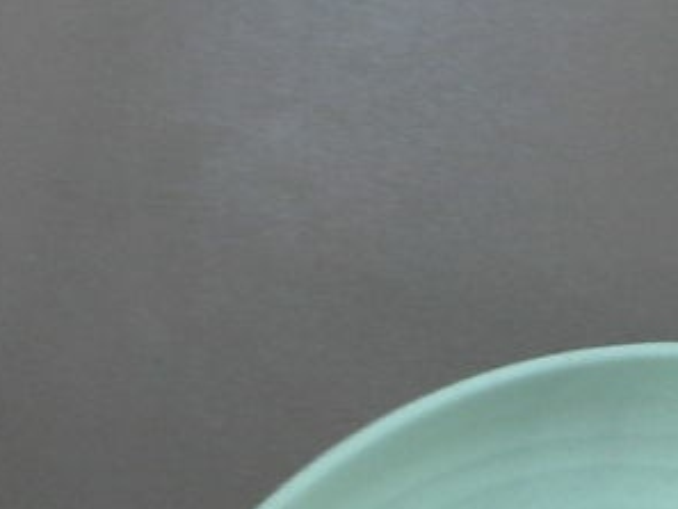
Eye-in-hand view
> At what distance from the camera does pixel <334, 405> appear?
0.215 metres.
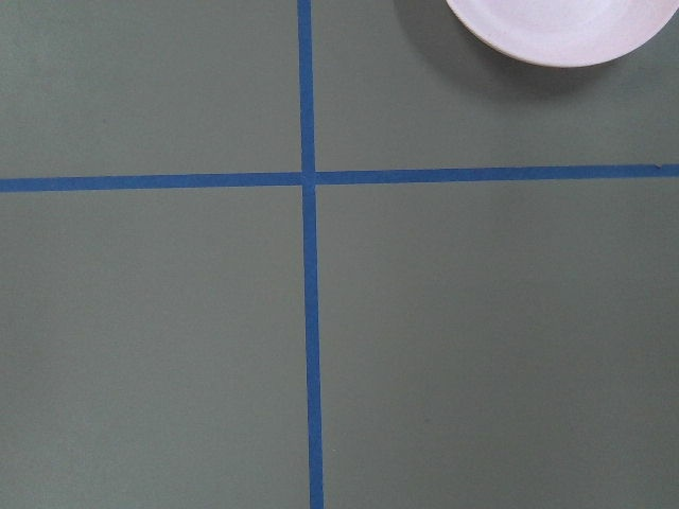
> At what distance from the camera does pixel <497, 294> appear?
0.375 metres.
